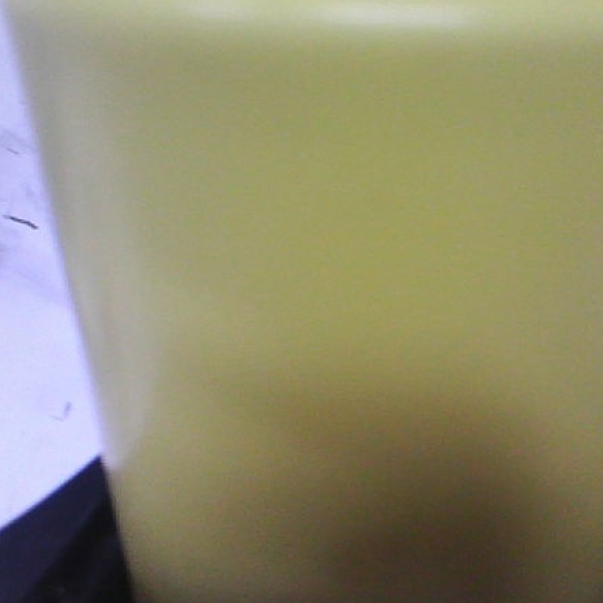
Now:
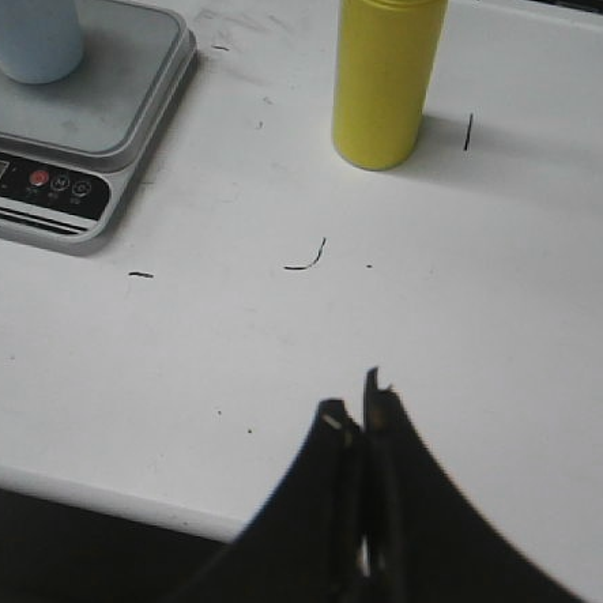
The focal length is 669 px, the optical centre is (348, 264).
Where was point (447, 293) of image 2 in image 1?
out of view
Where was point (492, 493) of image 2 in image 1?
out of view
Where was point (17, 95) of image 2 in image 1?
out of view
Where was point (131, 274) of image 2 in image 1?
out of view
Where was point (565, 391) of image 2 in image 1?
out of view
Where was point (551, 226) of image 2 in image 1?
out of view
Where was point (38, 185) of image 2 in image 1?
out of view
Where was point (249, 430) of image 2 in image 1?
out of view
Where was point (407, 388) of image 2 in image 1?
out of view
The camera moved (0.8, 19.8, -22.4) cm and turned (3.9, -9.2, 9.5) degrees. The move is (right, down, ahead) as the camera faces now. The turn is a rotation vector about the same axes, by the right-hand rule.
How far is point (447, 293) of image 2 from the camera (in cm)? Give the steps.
Same point in image 1: out of view, so can't triangulate
Estimated depth ≈ 44.5 cm
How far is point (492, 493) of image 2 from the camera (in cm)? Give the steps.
Same point in image 1: out of view, so can't triangulate
Estimated depth ≈ 38.0 cm
